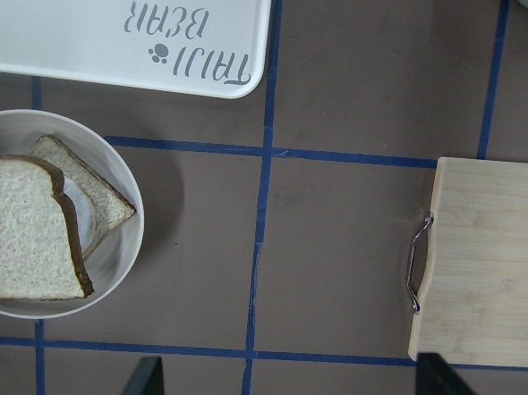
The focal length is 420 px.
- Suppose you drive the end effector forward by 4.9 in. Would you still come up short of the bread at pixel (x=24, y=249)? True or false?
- true
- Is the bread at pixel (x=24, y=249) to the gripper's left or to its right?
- I'd say left.
